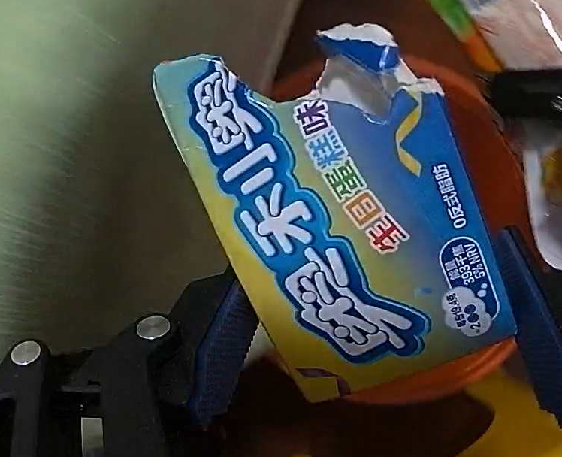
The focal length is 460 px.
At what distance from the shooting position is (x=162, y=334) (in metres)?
0.09

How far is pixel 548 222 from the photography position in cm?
15.6

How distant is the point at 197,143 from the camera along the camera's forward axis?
99mm

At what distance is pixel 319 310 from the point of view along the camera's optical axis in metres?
0.10

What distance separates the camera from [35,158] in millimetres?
108

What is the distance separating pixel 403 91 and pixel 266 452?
599 mm

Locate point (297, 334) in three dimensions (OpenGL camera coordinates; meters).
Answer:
(0.003, -0.024, -0.102)

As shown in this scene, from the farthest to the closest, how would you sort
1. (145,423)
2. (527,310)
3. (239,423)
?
(239,423) → (527,310) → (145,423)

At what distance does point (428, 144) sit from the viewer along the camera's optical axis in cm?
9.3

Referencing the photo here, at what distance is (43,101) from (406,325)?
10.1cm

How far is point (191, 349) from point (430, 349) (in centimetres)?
5.1

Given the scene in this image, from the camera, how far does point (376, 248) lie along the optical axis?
9.7cm

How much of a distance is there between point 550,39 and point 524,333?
13.2cm

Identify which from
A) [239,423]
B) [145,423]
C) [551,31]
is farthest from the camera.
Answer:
[239,423]

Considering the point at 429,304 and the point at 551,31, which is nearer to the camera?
the point at 429,304

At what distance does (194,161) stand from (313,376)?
5.5 cm

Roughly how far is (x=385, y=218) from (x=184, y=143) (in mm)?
46

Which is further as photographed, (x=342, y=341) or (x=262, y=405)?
(x=262, y=405)

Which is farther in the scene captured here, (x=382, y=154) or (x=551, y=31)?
(x=551, y=31)

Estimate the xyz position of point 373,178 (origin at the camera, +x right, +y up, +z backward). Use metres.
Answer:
(0.019, 0.010, -0.095)

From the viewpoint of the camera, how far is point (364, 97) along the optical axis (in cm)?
9.7

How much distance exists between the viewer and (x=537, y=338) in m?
0.08

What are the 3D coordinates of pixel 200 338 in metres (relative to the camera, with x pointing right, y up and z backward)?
(-0.016, -0.022, -0.089)
